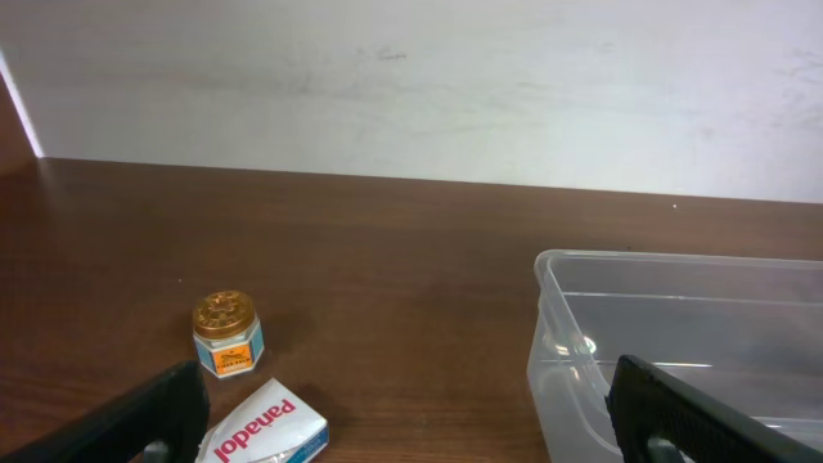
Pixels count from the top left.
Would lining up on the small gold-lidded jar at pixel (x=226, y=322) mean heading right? No
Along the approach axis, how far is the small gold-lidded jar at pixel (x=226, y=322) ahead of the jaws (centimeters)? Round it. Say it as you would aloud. Fifteen centimetres
